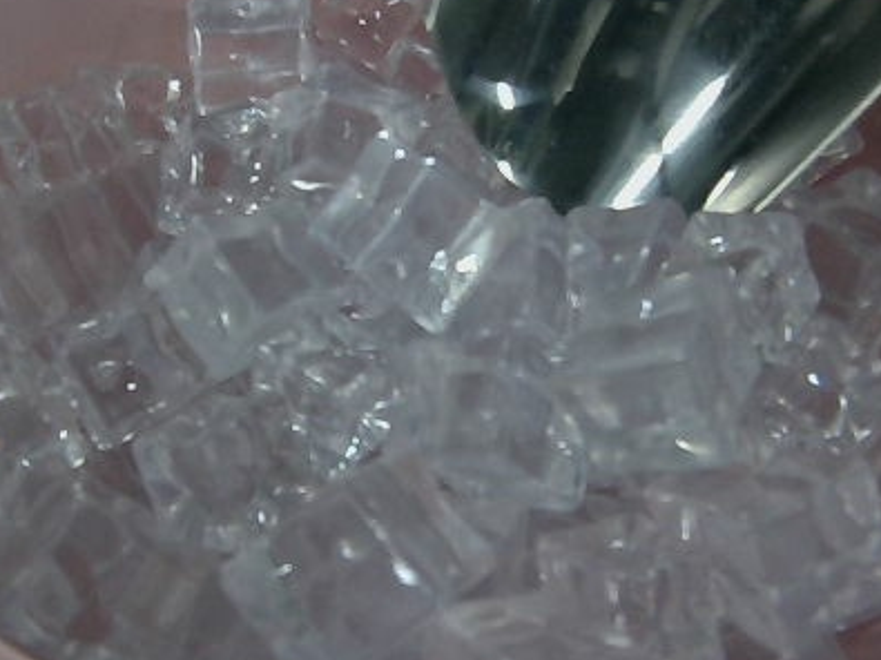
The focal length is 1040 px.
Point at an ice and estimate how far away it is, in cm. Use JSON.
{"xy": [311, 605], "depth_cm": 14.5}
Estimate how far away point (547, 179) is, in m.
0.205
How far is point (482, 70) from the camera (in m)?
0.211
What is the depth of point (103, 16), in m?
0.209
